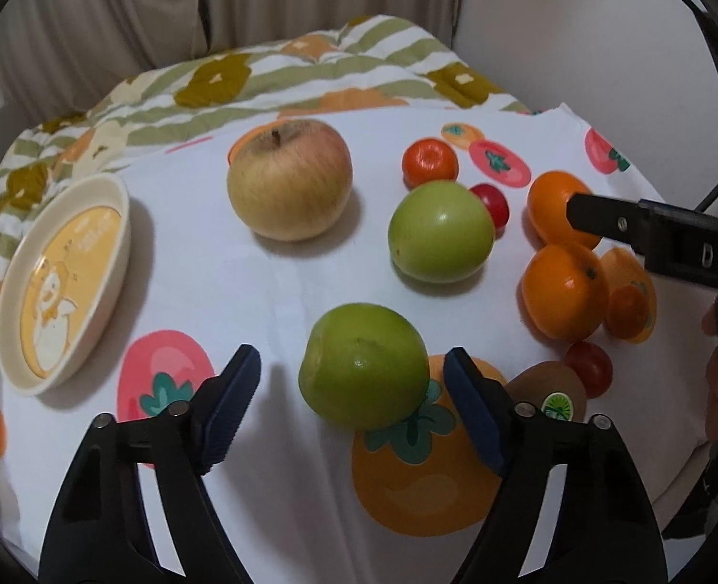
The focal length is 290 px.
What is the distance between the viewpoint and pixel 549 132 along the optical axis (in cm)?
24.6

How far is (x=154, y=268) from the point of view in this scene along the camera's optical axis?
166 millimetres

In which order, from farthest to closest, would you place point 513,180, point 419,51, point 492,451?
point 419,51 > point 513,180 > point 492,451

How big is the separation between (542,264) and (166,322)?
0.22 m

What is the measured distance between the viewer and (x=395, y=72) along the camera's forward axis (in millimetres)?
558

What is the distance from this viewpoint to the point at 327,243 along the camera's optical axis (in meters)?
0.18

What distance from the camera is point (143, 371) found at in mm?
136

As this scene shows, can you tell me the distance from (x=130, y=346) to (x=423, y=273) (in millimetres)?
180

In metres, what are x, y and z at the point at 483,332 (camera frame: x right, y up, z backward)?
(0.069, -0.023, -0.152)

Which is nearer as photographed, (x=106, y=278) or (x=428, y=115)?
(x=106, y=278)

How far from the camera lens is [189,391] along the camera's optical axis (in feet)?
0.44

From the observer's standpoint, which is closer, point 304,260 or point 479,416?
point 479,416

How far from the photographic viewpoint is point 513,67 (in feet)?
2.24

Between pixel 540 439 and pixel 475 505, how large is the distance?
3.36 inches

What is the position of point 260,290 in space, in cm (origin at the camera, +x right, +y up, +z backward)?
(-5.6, 0.1, -16.1)

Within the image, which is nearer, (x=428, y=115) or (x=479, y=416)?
(x=479, y=416)

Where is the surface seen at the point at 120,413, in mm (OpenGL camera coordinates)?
(-143, -77, -123)

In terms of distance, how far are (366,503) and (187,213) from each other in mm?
218

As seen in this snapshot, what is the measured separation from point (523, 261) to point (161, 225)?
26.2 cm

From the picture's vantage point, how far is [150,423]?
0.204ft

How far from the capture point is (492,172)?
21.0 cm

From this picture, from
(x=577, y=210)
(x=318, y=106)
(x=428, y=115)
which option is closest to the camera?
(x=577, y=210)
